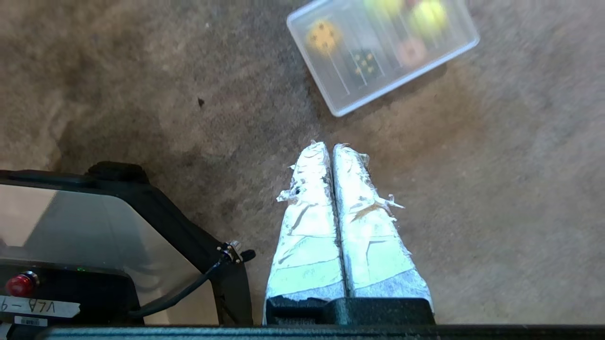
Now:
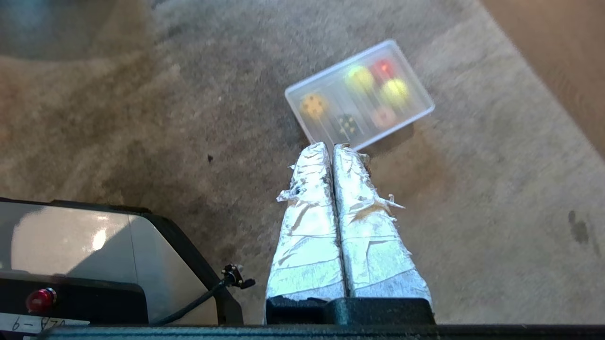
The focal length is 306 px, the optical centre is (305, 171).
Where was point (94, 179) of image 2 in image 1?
[72, 126]
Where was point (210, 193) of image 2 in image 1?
[204, 144]
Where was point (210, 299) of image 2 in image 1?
[205, 283]
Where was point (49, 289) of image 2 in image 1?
[28, 272]
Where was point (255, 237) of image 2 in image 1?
[257, 192]
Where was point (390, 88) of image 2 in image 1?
[423, 12]
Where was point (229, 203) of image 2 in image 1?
[227, 154]
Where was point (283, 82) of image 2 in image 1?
[286, 3]
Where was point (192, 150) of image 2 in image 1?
[179, 92]
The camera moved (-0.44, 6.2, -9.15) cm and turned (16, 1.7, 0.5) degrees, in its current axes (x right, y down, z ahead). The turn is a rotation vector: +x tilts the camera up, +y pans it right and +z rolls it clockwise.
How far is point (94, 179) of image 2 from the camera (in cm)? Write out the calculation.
Same point in image 1: (72, 126)
Lens distortion: small
With the camera's turn undone = (72, 126) rotated by (-16, -1.7, -0.5) degrees = (58, 214)
Disparity in x = 58 - 94 = -36 px
Pixels from centre = 58 - 305 = -247 px
Depth = (focal length * move right - pixels from centre * move ahead) / disparity = (306 * (-0.44) - (-247) * (-9.15)) / (-36) = (-134.64 - 2260.05) / (-36) = -2394.69 / (-36) = 66.5 cm
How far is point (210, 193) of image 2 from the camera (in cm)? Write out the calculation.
Same point in image 1: (204, 144)
Lens distortion: small
With the camera's turn undone = (204, 144) rotated by (-16, -1.7, -0.5) degrees = (192, 231)
Disparity in y = 231 - 193 = 38 px
Pixels from centre = 231 - 171 = 60 px
Depth = (focal length * move down - pixels from centre * move ahead) / disparity = (306 * 6.2 - 60 * (-9.15)) / 38 = (1897.2 - (-549)) / 38 = 2446.2 / 38 = 64.4 cm
